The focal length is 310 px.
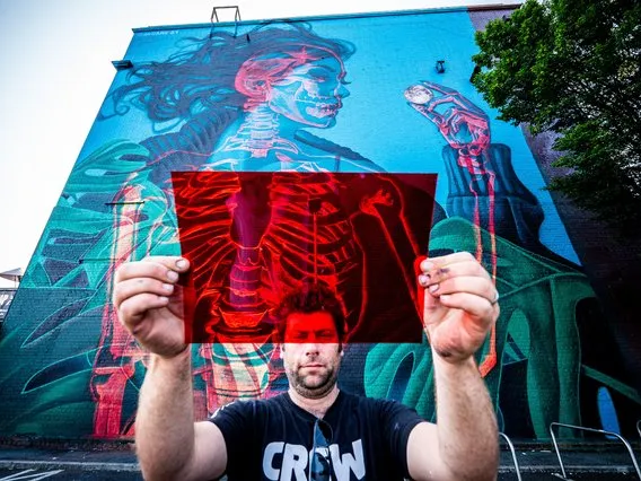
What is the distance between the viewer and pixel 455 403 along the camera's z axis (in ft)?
4.29

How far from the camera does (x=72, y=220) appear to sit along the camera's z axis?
759cm

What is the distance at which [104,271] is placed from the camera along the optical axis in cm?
708

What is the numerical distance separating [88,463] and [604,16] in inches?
442

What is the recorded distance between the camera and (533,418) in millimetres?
6130

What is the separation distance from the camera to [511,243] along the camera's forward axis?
7.33m

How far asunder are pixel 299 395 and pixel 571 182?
7.18 metres

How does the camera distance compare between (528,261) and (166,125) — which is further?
(166,125)

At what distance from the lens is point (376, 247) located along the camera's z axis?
1.32m

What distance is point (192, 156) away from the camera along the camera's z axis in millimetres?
8392

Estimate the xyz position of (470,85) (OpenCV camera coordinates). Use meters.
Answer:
(4.34, -4.53, 9.21)

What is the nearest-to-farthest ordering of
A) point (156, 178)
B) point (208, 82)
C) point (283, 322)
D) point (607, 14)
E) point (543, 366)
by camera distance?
point (283, 322)
point (607, 14)
point (543, 366)
point (156, 178)
point (208, 82)

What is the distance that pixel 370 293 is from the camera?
1.47m

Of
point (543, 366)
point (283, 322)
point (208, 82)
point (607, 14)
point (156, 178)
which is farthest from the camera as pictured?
point (208, 82)

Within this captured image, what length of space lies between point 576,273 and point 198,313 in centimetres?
849

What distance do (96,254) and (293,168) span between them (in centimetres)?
533

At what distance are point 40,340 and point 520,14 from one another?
12079 millimetres

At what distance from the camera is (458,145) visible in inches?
330

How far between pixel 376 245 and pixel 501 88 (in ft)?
23.4

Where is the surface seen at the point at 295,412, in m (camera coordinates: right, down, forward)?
(-0.16, 1.02, 1.83)

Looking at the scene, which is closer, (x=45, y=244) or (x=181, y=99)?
(x=45, y=244)

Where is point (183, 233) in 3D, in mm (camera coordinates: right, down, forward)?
(-659, -35, 1444)
